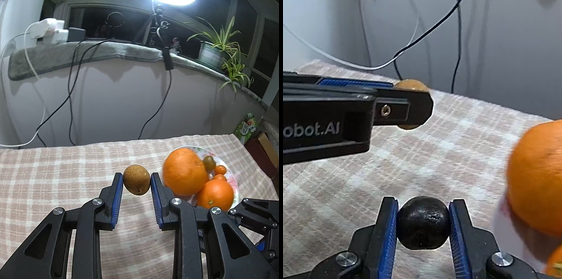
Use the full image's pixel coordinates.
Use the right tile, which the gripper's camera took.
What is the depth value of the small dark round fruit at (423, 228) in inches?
It's about 4.3 inches away.
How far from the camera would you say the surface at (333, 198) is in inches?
Close to 8.8 inches.
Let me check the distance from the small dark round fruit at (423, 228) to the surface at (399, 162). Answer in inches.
Best guess: 5.7 inches.
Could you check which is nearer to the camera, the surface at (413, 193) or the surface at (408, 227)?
The surface at (408, 227) is nearer.
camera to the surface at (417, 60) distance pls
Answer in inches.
It's 20.7 inches away.
